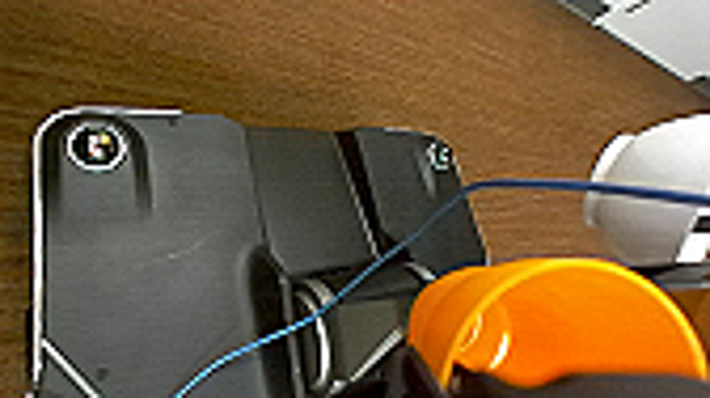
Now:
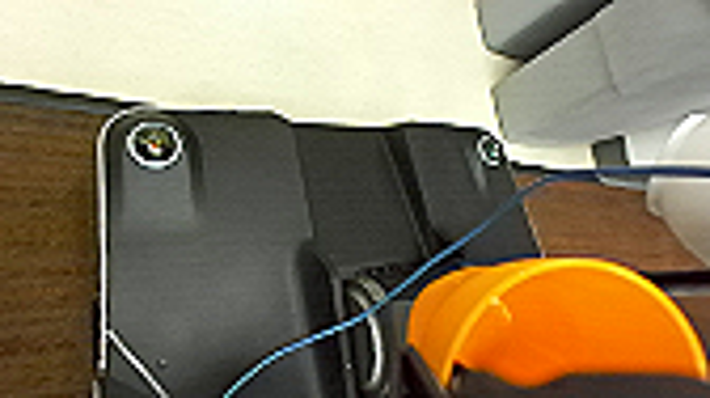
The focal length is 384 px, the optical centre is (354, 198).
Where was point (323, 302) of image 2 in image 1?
[272, 307]
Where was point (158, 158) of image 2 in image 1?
[100, 163]
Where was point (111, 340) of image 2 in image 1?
[48, 353]
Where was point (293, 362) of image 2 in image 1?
[241, 366]
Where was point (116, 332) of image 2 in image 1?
[52, 344]
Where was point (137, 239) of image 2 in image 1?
[76, 245]
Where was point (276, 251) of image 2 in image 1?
[225, 256]
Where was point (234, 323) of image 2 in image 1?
[180, 329]
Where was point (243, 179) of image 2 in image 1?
[190, 183]
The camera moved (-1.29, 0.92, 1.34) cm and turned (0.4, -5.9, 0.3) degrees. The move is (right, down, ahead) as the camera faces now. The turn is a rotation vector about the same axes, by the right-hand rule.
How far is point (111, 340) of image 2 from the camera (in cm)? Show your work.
In image 1: (48, 353)
Lens distortion: small
With the camera's turn undone = (48, 353) rotated by (-0.4, 5.9, -0.3) degrees = (108, 346)
Shift in y = 346 - 340 = 6 px, too small to triangulate
Estimated depth ≈ 35.7 cm
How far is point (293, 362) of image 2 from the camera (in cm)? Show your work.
In image 1: (241, 366)
Lens distortion: small
With the camera's turn undone = (241, 366) rotated by (-0.4, 5.9, -0.3) degrees = (283, 366)
Shift in x = 283 - 293 = -10 px
Pixels from centre = 283 - 354 = -71 px
Depth = (focal length * move right - pixels from centre * move ahead) / shift = (384 * (-1.29) - (-71) * 1.34) / (-10) = (-495.36 - (-95.14)) / (-10) = -400.22 / (-10) = 40.0 cm
